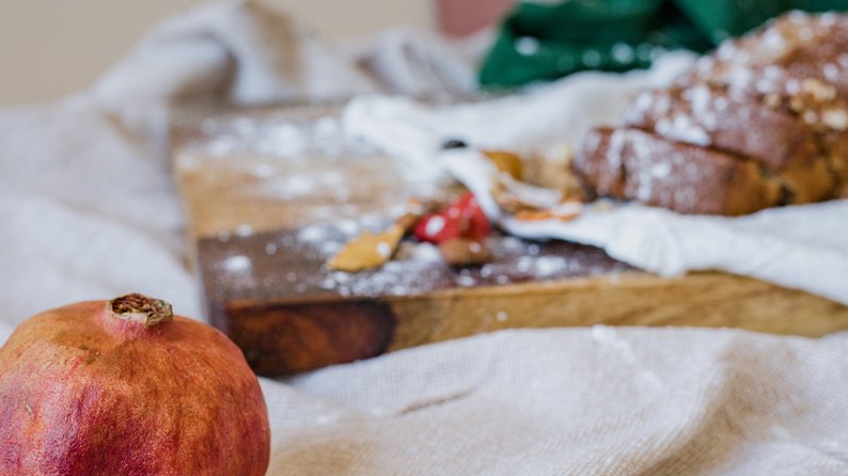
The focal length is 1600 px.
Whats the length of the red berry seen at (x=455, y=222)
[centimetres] 3.0 cm
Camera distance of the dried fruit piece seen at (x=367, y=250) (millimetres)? 630 mm
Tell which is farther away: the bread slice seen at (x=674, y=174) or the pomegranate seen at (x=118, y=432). the bread slice
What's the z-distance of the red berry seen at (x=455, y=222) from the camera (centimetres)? 65.2 cm
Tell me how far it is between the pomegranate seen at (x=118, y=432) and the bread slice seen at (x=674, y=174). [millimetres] 304 mm
